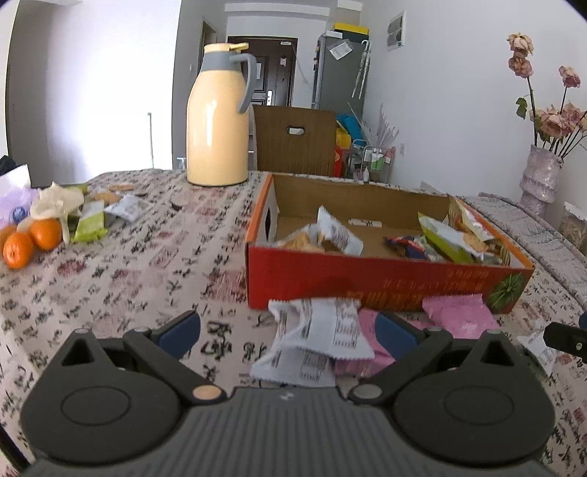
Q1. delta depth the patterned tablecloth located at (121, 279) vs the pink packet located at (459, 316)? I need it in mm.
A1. around 56 millimetres

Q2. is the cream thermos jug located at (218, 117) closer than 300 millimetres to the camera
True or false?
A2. false

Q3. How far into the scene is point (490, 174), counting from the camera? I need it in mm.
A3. around 921 millimetres

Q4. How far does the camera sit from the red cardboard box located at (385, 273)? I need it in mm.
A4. around 222 millimetres

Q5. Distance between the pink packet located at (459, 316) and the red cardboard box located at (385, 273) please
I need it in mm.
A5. around 83 millimetres

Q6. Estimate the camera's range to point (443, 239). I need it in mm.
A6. around 277 millimetres

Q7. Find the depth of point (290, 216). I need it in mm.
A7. around 439 millimetres

